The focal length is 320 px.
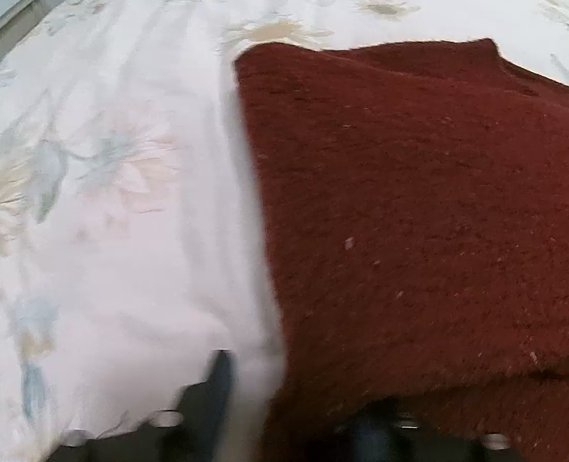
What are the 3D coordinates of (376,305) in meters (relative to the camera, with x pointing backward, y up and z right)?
(-0.096, -0.023, 0.029)

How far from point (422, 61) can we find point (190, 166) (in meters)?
0.147

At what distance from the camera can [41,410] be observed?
0.329 feet

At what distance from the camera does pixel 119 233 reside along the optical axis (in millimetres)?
140

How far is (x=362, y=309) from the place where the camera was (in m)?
0.096

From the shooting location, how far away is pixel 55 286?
0.131 metres

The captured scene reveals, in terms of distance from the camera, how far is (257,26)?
0.219 meters

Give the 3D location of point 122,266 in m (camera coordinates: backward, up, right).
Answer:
(-0.133, -0.015, -0.074)

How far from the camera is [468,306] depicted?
9.1cm

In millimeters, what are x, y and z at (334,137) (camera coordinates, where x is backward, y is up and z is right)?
(-128, 39, 21)

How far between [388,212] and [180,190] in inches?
3.81

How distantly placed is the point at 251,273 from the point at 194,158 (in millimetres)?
71

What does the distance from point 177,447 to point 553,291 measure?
0.451 ft

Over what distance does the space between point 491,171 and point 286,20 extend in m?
0.201

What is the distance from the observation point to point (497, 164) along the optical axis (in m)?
0.115

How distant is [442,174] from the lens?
0.114 m

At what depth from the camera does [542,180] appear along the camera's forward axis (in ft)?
0.369

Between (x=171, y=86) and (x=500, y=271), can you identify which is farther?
(x=171, y=86)

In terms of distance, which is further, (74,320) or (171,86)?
(171,86)

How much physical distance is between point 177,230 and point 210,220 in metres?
0.016

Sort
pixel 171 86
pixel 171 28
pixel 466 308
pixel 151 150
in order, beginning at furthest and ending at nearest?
pixel 171 28 > pixel 171 86 > pixel 151 150 > pixel 466 308

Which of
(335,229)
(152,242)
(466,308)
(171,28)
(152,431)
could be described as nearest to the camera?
(152,431)

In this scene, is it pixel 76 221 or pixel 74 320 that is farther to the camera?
pixel 76 221
